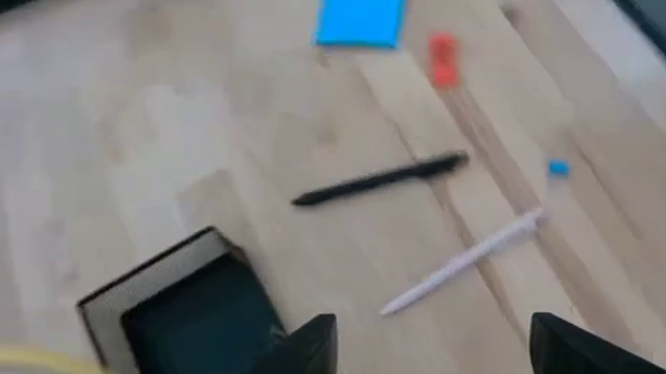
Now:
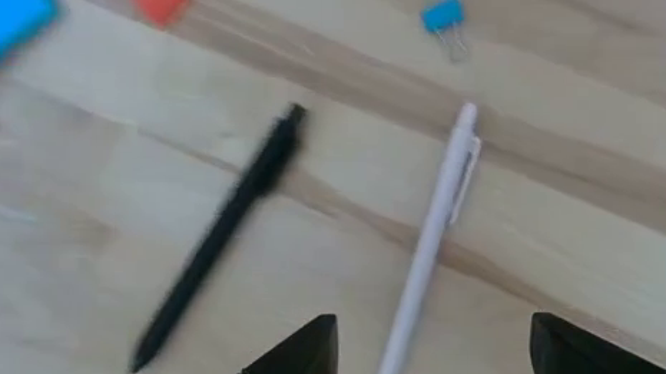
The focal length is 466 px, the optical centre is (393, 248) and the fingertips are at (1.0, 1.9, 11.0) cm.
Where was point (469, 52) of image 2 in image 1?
[557, 189]
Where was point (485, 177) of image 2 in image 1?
[525, 244]
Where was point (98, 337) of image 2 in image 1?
[288, 178]
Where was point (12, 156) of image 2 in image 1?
[322, 83]
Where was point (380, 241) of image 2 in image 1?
[454, 233]
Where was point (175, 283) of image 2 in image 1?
[342, 183]
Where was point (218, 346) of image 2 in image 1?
[340, 230]
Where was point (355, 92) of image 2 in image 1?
[495, 168]
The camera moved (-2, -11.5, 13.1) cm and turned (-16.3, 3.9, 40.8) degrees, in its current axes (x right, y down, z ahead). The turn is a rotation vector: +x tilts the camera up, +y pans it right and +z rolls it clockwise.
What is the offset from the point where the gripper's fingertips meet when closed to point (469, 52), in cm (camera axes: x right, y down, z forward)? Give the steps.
Match in image 1: (557, 189)
Lens distortion: small
With the camera's turn undone = (557, 189) rotated by (16.3, -3.9, -40.8) degrees = (407, -36)
Shift in y = -36 - 52 = -88 px
Pixels from centre = -36 - 248 = -284 px
Depth = (focal length · move down - pixels from centre · move ahead) / shift = (466 · (-11.5) - (-284) · 13.1) / (-88) = (-5359 - (-3720.4)) / (-88) = -1638.6 / (-88) = 18.6 cm
Right of the camera = (x - centre x) · depth / focal length = (469 - 393) · 18.6 / 466 = 3.0 cm
Down from the camera = (y - centre y) · depth / focal length = (52 - 248) · 18.6 / 466 = -7.8 cm
From the fingertips = (right, down, depth) - fingertips = (3.0, -7.8, 18.6) - (1.0, 1.9, 11.0) = (2.0, -9.7, 7.6) cm
Between the fingers? no
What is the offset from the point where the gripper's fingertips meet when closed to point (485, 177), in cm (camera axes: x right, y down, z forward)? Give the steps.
Match in image 1: (525, 244)
Lens distortion: small
With the camera's turn undone = (525, 244) rotated by (16.3, -3.9, -40.8) degrees = (418, 39)
Shift in y = 39 - 177 = -138 px
Pixels from centre = 39 - 248 = -209 px
Depth = (focal length · move down - pixels from centre · move ahead) / shift = (466 · (-11.5) - (-209) · 13.1) / (-138) = (-5359 - (-2737.9)) / (-138) = -2621.1 / (-138) = 19.0 cm
Right of the camera = (x - centre x) · depth / focal length = (485 - 393) · 19.0 / 466 = 3.8 cm
Down from the camera = (y - centre y) · depth / focal length = (177 - 248) · 19.0 / 466 = -2.9 cm
From the fingertips = (right, down, depth) - fingertips = (3.8, -2.9, 19.0) - (1.0, 1.9, 11.0) = (2.8, -4.8, 8.0) cm
Between the fingers? no
